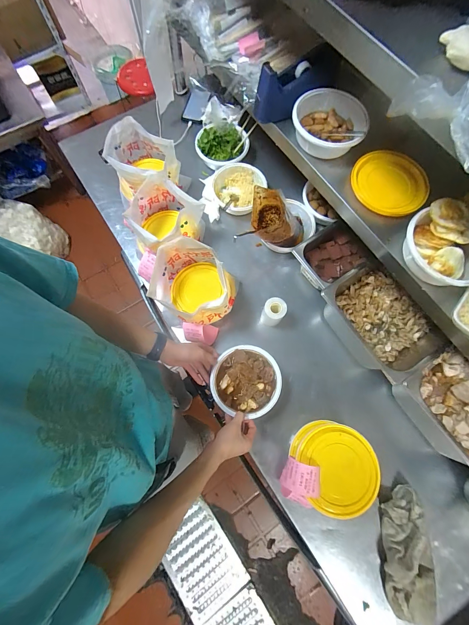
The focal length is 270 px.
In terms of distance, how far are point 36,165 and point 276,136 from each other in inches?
64.22

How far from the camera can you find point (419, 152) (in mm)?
795

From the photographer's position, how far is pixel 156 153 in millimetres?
860

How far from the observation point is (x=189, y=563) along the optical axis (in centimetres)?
127.7

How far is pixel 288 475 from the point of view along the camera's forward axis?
55.6 cm

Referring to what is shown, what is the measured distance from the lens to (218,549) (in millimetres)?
1302

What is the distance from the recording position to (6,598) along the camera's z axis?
186 millimetres

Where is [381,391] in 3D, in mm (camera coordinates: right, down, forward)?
(414, 223, 773)

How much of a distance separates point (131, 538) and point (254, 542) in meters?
1.166

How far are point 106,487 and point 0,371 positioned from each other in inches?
7.90

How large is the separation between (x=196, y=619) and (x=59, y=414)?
1.543 m

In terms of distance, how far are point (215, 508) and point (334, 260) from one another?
4.196 ft

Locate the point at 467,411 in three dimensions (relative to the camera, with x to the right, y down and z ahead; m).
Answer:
(0.529, 0.225, 0.624)

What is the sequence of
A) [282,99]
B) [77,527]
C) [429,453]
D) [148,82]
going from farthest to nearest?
[148,82] > [429,453] > [282,99] > [77,527]

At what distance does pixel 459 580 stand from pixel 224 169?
122.3cm

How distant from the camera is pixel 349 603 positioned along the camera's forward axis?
1.970 feet

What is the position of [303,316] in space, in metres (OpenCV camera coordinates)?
(0.205, 0.013, 0.815)

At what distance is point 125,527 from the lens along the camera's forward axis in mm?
426

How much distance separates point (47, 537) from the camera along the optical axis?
224 millimetres

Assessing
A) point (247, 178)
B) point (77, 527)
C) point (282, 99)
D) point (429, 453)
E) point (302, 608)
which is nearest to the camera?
point (77, 527)

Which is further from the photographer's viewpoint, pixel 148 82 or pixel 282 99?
pixel 148 82

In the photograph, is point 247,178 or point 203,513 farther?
point 203,513

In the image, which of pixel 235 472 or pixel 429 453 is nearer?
pixel 429 453
